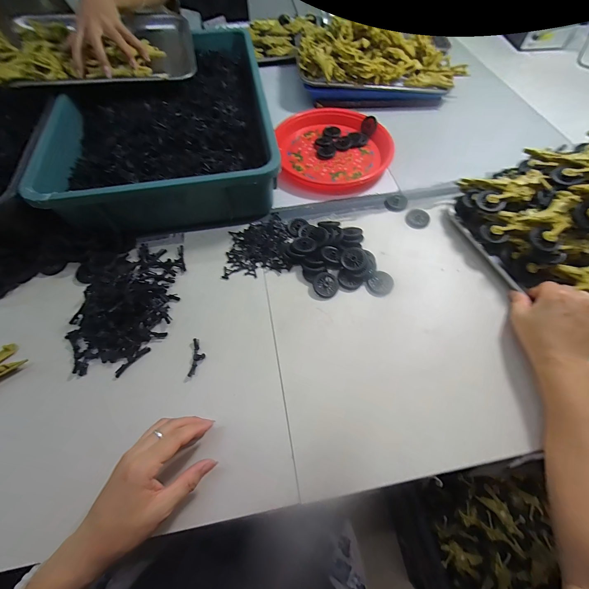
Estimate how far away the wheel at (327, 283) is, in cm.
41.1
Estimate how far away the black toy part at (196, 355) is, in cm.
36.2
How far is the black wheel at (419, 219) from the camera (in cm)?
47.9
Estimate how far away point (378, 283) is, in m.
0.409
